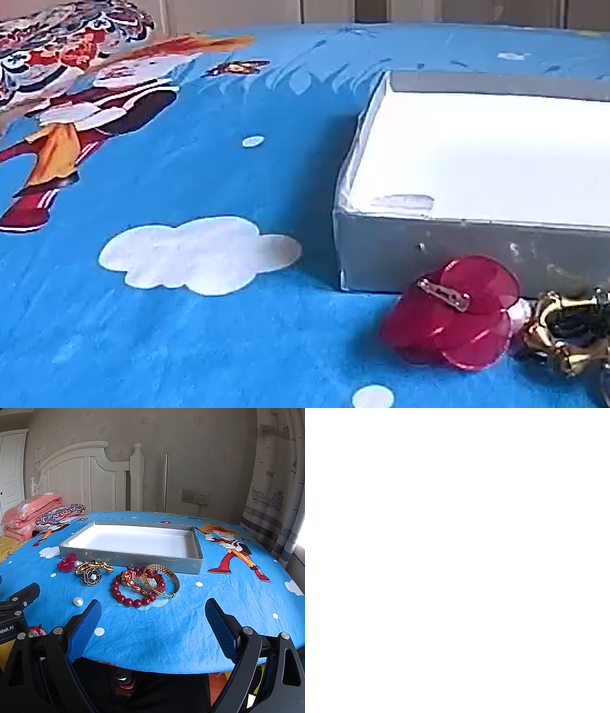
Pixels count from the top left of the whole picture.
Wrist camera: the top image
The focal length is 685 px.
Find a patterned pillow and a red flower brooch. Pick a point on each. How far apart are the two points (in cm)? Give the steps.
Patterned pillow: at (22, 72), depth ~ 65.9 cm
Red flower brooch: at (452, 313), depth ~ 21.2 cm
Difference in the image plane ~ 48.8 cm
Depth difference = 65.9 - 21.2 = 44.7 cm
Straight-line distance = sqrt(difference in the image plane**2 + depth difference**2) = sqrt(48.8**2 + 44.7**2) = 66.2 cm
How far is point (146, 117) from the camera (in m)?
0.42
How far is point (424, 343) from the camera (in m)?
0.21
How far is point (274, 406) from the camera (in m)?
0.21
